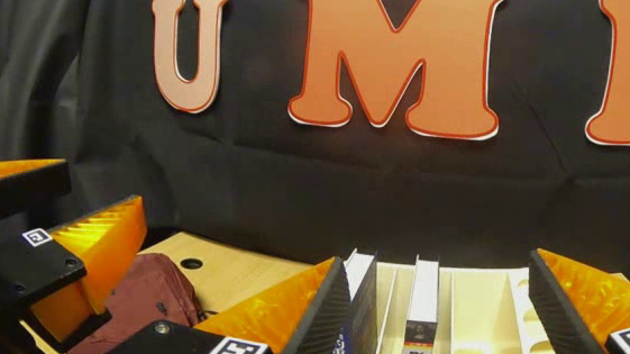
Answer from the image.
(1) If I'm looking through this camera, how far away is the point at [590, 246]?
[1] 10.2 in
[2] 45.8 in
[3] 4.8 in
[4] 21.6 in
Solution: [4] 21.6 in
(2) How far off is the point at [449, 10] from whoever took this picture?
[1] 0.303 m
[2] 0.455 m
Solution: [2] 0.455 m
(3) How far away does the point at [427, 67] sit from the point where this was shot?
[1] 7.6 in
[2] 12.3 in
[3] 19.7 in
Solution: [3] 19.7 in
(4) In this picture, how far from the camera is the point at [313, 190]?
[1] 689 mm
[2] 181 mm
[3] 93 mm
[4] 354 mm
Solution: [1] 689 mm
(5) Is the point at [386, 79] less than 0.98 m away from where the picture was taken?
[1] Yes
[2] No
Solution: [1] Yes
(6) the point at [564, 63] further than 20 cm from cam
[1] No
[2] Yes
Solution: [2] Yes
